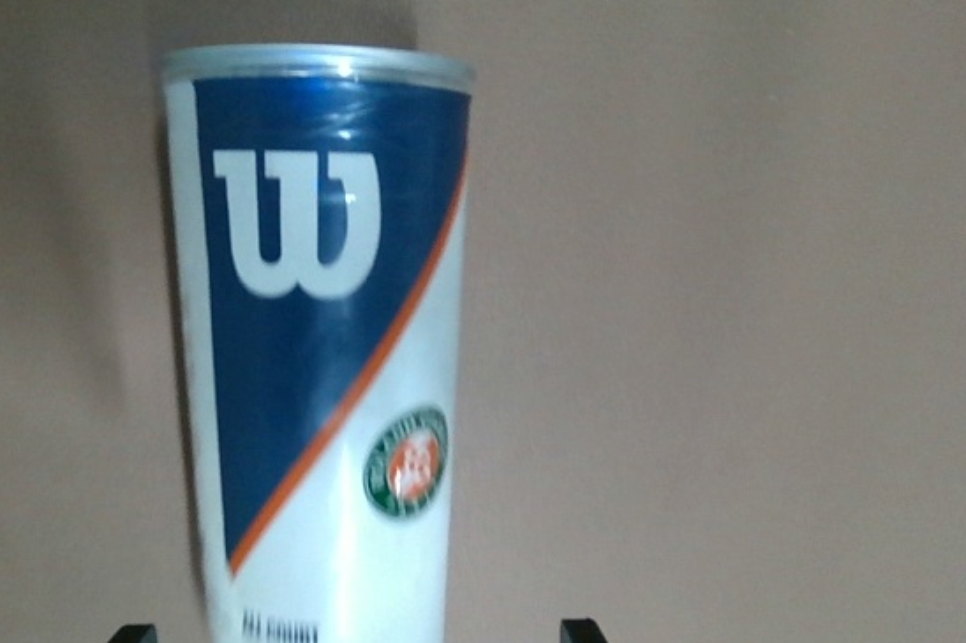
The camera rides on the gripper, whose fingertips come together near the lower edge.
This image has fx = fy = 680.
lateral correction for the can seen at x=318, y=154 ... left by 0.8 cm
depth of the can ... 15.0 cm
